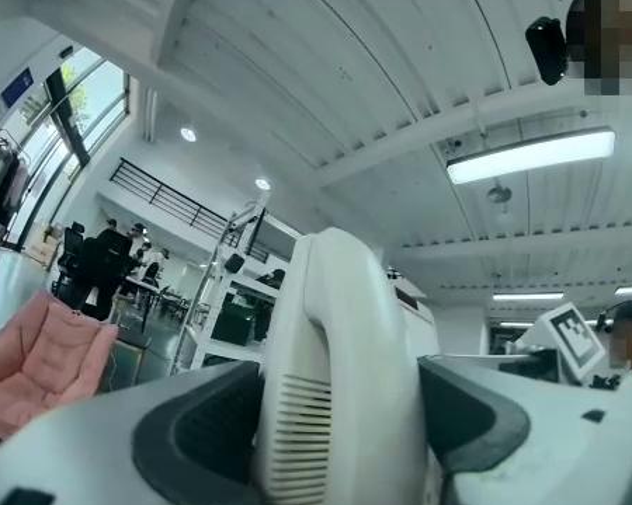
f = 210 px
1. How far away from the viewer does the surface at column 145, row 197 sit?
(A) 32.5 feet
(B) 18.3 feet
(B) 18.3 feet
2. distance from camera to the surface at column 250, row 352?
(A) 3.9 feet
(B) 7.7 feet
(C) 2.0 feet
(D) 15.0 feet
(A) 3.9 feet
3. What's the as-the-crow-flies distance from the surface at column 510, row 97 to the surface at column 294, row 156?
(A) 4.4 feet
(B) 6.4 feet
(B) 6.4 feet
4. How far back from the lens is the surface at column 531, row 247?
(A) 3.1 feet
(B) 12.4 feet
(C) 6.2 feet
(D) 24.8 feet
(C) 6.2 feet
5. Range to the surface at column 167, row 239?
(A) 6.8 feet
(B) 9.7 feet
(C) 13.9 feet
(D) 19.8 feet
(D) 19.8 feet
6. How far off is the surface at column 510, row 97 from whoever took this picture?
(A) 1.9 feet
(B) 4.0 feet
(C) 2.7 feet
(C) 2.7 feet
